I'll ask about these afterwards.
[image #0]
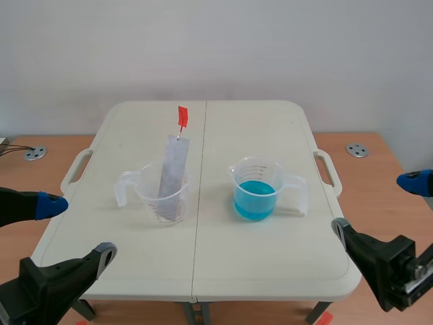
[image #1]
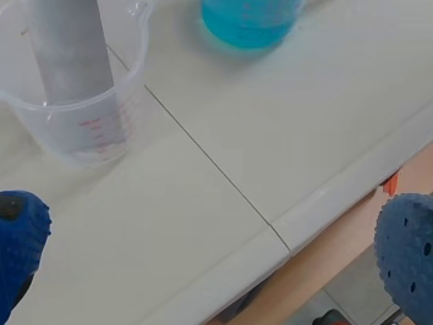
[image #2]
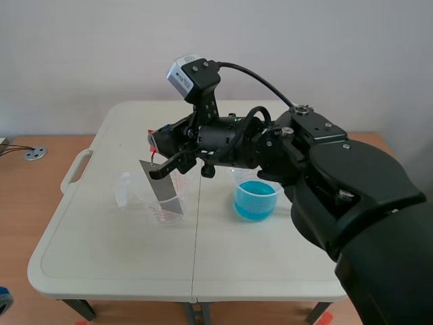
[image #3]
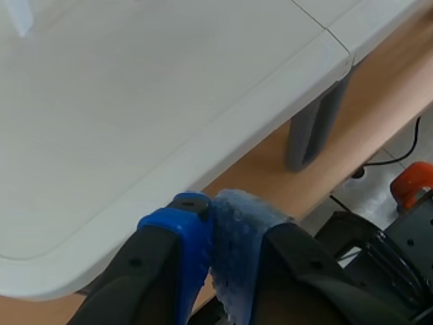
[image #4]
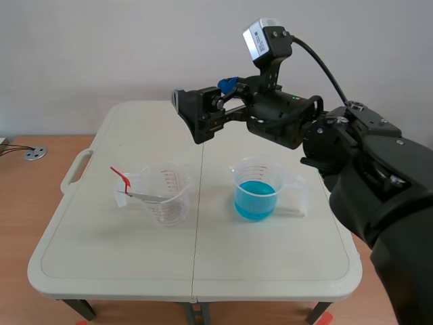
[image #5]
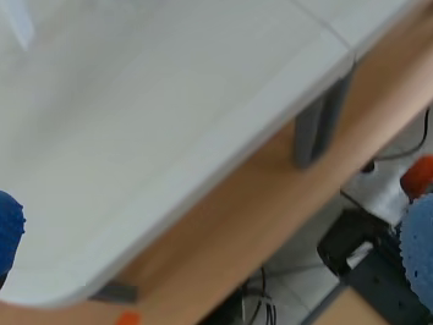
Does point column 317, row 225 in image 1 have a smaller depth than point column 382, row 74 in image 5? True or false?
True.
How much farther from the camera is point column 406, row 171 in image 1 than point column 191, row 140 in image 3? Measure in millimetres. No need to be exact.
306 mm.
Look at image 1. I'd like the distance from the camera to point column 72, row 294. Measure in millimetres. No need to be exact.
~283 mm.
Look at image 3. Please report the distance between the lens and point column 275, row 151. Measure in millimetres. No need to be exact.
~519 mm.
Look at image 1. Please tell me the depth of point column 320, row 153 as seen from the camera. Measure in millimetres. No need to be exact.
~350 mm.
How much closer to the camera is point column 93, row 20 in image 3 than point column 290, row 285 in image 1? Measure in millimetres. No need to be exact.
185 mm.
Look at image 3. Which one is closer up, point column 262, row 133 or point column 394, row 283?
Point column 262, row 133.
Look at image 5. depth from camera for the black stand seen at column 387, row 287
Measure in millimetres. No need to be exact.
~454 mm.
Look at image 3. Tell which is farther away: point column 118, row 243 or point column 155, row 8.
Point column 155, row 8.
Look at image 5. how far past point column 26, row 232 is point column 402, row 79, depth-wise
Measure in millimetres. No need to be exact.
~242 mm.
